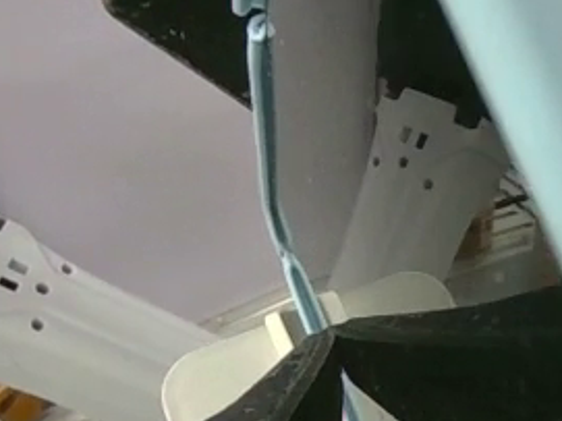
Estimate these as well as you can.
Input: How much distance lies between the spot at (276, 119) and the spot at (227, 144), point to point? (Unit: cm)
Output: approximately 56.7 cm
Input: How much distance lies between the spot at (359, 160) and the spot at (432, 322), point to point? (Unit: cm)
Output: approximately 5.9 cm
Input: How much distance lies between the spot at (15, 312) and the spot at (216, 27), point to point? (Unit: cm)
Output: approximately 29.1 cm
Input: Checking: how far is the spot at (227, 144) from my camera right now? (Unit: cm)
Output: approximately 74.3 cm
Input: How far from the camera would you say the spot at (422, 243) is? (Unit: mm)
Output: approximately 190 mm
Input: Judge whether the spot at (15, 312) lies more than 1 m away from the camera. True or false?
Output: false
